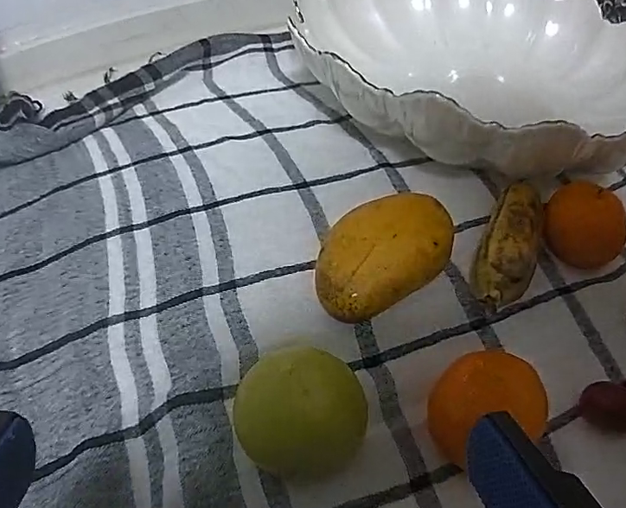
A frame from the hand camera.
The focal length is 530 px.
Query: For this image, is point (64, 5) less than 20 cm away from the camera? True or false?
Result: false
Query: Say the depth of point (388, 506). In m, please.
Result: approx. 0.179 m
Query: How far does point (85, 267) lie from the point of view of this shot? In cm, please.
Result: approx. 26.6 cm
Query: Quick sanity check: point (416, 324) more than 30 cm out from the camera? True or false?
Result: false
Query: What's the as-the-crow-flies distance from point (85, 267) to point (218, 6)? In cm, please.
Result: approx. 30.5 cm
